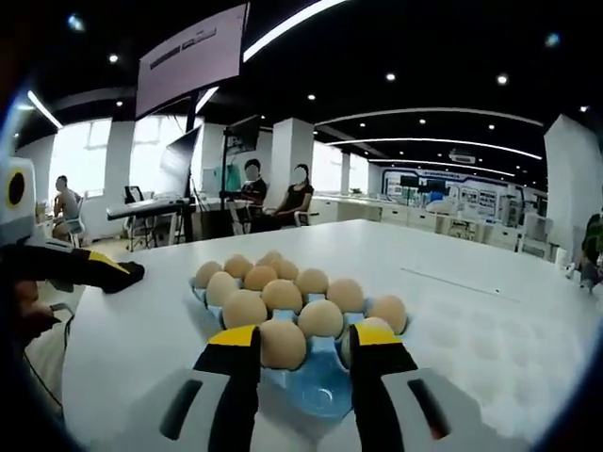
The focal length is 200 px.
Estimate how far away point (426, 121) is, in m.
3.38
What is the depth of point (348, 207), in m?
3.37
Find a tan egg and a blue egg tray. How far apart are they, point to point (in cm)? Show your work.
Tan egg: pixel (281, 294), depth ≈ 18.5 cm
Blue egg tray: pixel (318, 386), depth ≈ 10.6 cm
Offset across the image ≈ 5.6 cm
Depth offset = 18.5 - 10.6 = 7.9 cm
Straight-line distance = √(offset across the image² + depth offset²) = √(5.6² + 7.9²) = 9.7 cm
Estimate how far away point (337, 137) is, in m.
5.54
